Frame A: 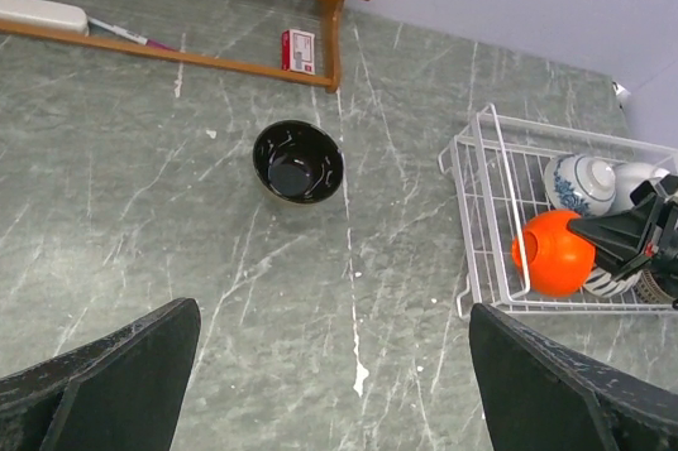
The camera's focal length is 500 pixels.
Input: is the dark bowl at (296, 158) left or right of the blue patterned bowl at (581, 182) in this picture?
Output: left
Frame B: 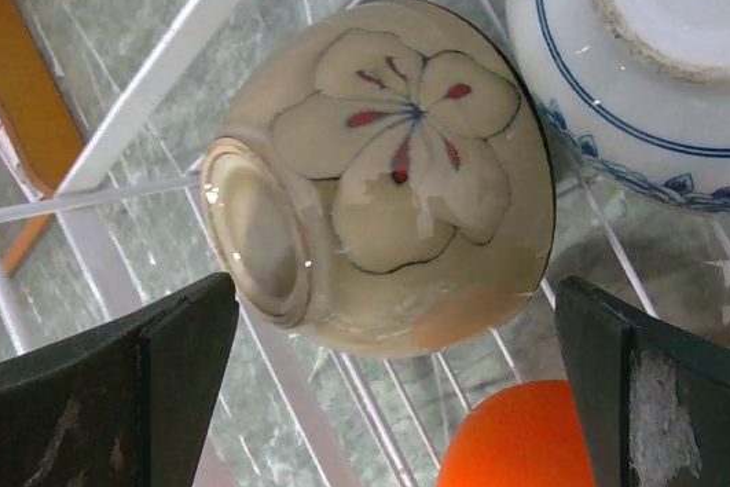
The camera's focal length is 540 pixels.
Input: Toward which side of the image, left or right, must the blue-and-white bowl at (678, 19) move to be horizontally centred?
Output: left
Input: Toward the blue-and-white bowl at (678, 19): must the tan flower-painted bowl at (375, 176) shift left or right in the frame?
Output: right
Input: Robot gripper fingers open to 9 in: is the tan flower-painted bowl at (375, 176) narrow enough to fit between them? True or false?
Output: true
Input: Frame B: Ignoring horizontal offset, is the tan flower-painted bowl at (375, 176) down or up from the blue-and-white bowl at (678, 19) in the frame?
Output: down
